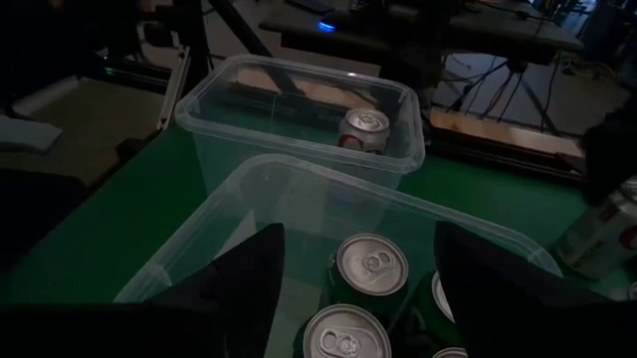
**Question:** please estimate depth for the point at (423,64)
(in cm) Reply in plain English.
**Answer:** Measured from the camera, the point at (423,64) is 48.8 cm away.

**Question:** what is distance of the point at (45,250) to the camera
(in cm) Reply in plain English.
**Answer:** Looking through the camera, the point at (45,250) is about 35.8 cm away.

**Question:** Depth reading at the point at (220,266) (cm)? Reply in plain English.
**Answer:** The point at (220,266) lies at roughly 7.3 cm from the camera.

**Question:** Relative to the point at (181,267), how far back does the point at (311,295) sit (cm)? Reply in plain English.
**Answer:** Relative to the point at (181,267), the point at (311,295) is further back by 13.2 cm.

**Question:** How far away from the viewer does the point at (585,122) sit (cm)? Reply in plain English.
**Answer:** The camera's distance to the point at (585,122) comes out to 274.3 cm.

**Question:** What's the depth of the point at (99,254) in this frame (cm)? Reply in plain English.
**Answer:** The depth of the point at (99,254) is 36.2 cm.

